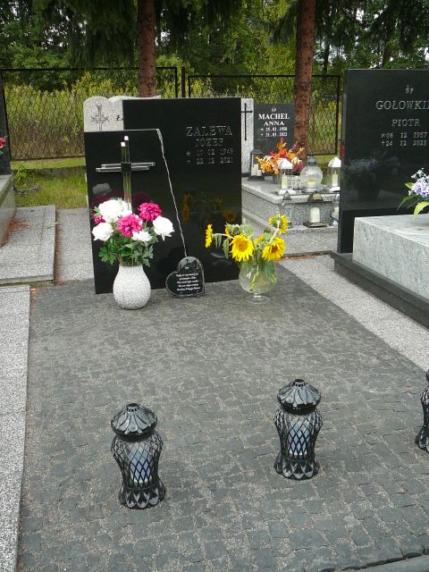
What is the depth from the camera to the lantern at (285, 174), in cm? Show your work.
Opposite edges: (284, 158), (284, 193)
Actual size across the line of sight: about 29.7 cm
Size in pixels = 193 - 158 = 35 px
Focal length: about 580 px
Depth = focal length * actual size / size in pixels = 580 * 29.7 / 35 = 492.2 cm
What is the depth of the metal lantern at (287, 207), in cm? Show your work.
Opposite edges: (290, 194), (288, 227)
Actual size across the line of sight: about 26.8 cm
Size in pixels = sqrt((290 - 288)^2 + (227 - 194)^2) = 33 px
Depth = focal length * actual size / size in pixels = 580 * 26.8 / 33 = 471.0 cm
